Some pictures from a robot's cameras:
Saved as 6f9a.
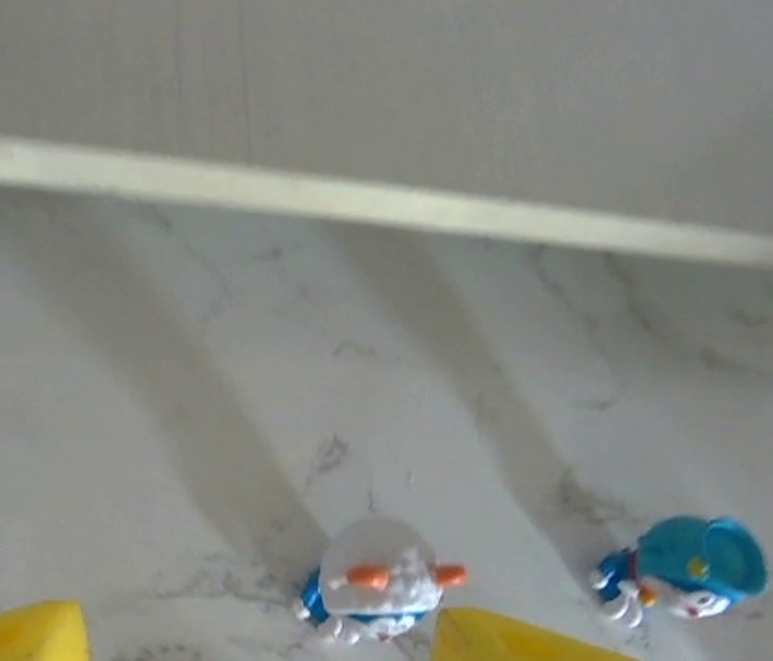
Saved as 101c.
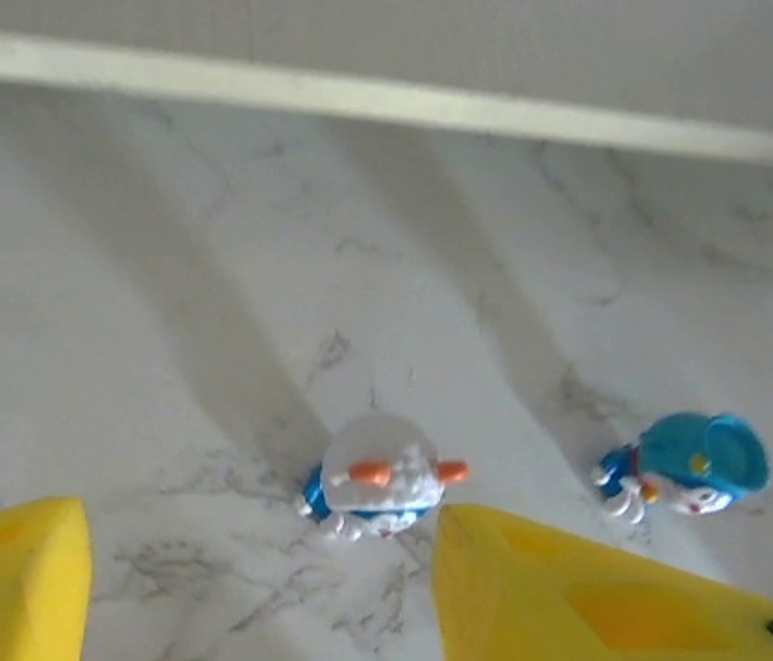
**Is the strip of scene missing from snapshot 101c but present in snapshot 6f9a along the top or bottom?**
top

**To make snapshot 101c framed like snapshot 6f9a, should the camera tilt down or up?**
up

